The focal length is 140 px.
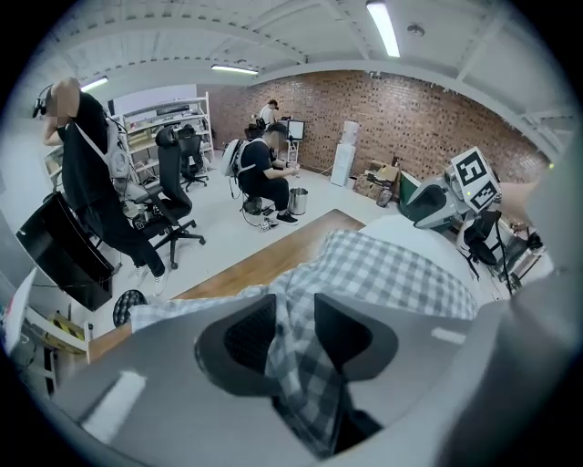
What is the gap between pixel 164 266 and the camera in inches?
37.76

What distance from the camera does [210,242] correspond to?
131.3cm

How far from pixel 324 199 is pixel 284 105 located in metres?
2.743

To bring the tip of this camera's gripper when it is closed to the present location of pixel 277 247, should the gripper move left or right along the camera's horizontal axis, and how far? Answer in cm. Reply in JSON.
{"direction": "left", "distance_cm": 5.0}

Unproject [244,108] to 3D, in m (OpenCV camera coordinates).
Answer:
(-1.428, -3.649, 3.330)

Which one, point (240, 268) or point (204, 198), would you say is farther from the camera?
point (204, 198)

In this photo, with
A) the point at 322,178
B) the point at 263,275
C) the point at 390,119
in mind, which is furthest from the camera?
the point at 322,178

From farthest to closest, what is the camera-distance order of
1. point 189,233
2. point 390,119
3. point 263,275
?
point 390,119 > point 189,233 > point 263,275

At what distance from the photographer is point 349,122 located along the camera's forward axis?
200.7 centimetres

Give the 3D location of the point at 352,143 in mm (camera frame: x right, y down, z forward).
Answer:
(1134, -1573, 2210)

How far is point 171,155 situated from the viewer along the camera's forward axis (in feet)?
2.713

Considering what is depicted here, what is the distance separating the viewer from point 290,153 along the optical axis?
120.96 inches

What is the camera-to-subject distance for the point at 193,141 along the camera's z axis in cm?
175.7

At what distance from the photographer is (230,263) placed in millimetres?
1147

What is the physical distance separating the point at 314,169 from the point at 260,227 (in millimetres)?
2379

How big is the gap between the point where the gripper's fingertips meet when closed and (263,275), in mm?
249

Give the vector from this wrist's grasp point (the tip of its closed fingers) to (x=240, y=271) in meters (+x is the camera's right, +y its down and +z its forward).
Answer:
(-0.138, 0.057, 0.228)

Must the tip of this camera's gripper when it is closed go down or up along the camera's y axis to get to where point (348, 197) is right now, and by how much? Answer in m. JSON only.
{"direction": "up", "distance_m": 0.607}

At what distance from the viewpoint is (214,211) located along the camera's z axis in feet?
5.642

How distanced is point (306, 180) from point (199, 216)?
6.777 ft

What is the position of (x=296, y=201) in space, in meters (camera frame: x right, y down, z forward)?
(0.062, -0.344, 1.703)

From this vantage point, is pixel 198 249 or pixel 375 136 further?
pixel 375 136

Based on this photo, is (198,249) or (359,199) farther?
(359,199)

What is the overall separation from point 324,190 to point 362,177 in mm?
755

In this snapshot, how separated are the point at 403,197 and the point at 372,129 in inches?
54.44

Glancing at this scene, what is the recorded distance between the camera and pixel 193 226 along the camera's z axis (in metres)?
1.433

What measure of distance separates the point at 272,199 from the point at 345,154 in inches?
70.80
